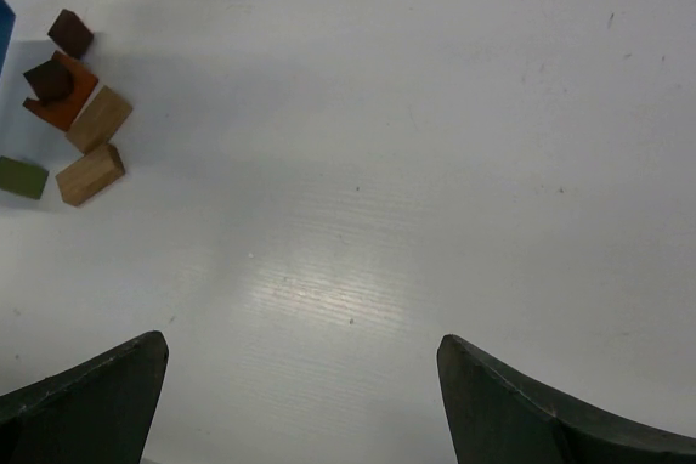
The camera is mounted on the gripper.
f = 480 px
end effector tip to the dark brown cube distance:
0.434 m
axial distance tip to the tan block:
0.254 m
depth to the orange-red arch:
0.432 m
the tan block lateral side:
left
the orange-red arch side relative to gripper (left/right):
left
